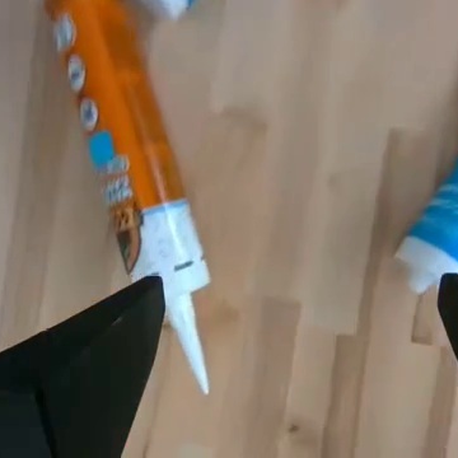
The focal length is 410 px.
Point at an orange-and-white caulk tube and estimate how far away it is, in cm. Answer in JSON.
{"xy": [93, 26], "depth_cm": 23.5}
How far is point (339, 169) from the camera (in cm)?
30.1
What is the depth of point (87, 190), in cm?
28.1
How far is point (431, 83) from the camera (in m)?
0.31
